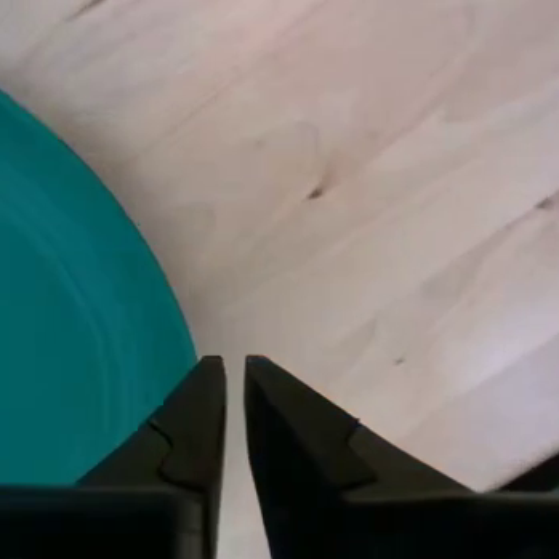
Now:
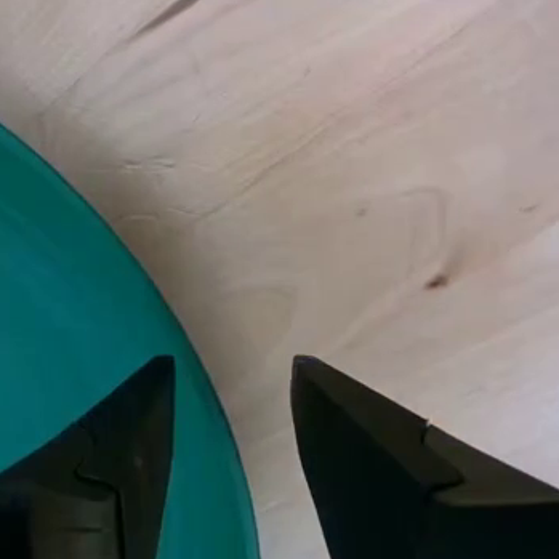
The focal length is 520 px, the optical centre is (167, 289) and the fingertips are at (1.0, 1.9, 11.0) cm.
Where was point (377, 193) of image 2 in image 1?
[267, 128]
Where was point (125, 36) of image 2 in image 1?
[72, 11]
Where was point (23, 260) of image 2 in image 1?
[4, 193]
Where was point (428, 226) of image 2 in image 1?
[306, 151]
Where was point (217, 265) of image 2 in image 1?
[158, 188]
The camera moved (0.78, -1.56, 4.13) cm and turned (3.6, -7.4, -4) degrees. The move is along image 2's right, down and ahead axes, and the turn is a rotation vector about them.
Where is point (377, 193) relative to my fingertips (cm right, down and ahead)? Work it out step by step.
Match in image 1: (267, 128)
Lens distortion: small
With the camera's turn undone = (267, 128) rotated by (-3.6, 7.4, 4) degrees = (347, 168)
Shift in x = 347 - 377 = -30 px
Pixels from centre = 347 - 167 = 180 px
Depth = (focal length * move right - pixels from centre * move ahead) / shift = (520 * 0.78 - 180 * 4.13) / (-30) = (405.6 - 743.4) / (-30) = -337.8 / (-30) = 11.3 cm
Right of the camera = (x - centre x) * depth / focal length = (377 - 167) * 11.3 / 520 = 4.6 cm
Down from the camera = (y - centre y) * depth / focal length = (193 - 289) * 11.3 / 520 = -2.1 cm
From the fingertips = (right, down, depth) - fingertips = (4.6, -2.1, 11.3) - (1.0, 1.9, 11.0) = (3.6, -4.0, 0.3) cm
Would closing now pinch that exact spot? no
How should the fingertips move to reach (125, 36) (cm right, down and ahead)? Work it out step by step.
Match in image 1: (72, 11)
Lens distortion: small
With the camera's turn undone = (72, 11) rotated by (-3.6, 7.4, 4) degrees = (160, 51)
Shift in x = 160 - 125 = 35 px
Pixels from centre = 160 - 167 = -7 px
Depth = (focal length * move right - pixels from centre * move ahead) / shift = (520 * 0.78 - (-7) * 4.13) / 35 = (405.6 - (-28.91)) / 35 = 434.51 / 35 = 12.4 cm
Right of the camera = (x - centre x) * depth / focal length = (125 - 167) * 12.4 / 520 = -1.0 cm
Down from the camera = (y - centre y) * depth / focal length = (36 - 289) * 12.4 / 520 = -6.0 cm
From the fingertips = (right, down, depth) - fingertips = (-1.0, -6.0, 12.4) - (1.0, 1.9, 11.0) = (-2.0, -7.9, 1.4) cm
Would closing now pinch that exact spot? no
